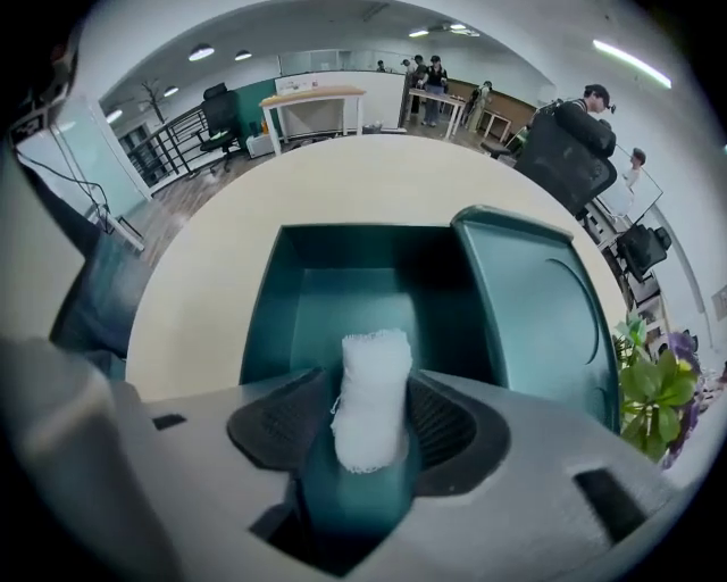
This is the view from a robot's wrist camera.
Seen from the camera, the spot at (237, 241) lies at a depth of one hundred eighty-one millimetres.
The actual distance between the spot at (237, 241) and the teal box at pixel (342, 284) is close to one hundred fifty millimetres.
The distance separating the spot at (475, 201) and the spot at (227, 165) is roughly three thousand one hundred thirty-nine millimetres.
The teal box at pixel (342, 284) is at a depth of one hundred fifty-six millimetres.
